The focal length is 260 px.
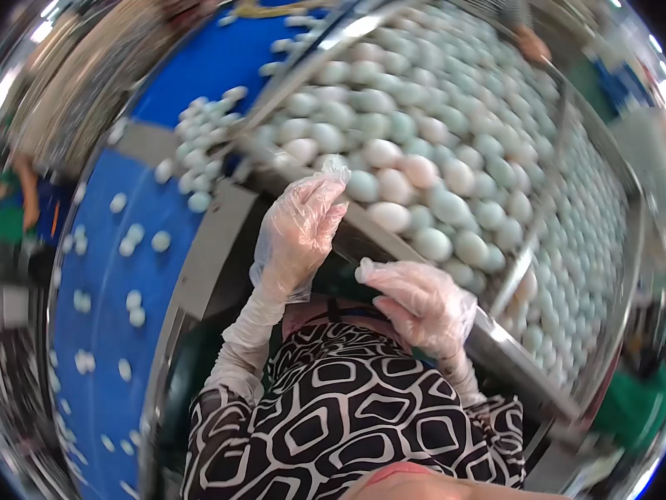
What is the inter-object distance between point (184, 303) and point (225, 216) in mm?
246

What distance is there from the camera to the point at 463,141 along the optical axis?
38.7cm

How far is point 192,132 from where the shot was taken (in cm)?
61.9

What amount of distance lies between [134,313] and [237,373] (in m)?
0.498

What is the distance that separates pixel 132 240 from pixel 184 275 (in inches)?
10.10

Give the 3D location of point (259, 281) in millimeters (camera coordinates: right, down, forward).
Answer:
(-94, 40, 316)

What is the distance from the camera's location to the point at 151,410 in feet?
1.725

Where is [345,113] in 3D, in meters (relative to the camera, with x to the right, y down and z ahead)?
(0.022, -0.230, 0.389)

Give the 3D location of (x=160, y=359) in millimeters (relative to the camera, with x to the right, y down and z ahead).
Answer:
(-486, 306, 550)

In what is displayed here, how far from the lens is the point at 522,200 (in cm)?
35.4

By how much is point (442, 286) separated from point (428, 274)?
1.9 cm

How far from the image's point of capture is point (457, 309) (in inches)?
9.69

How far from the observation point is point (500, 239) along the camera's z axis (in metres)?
0.360

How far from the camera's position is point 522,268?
0.333 m

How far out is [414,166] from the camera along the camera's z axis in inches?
14.30

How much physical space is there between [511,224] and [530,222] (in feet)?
0.170

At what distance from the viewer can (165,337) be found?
0.549 metres

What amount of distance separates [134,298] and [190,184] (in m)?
0.371
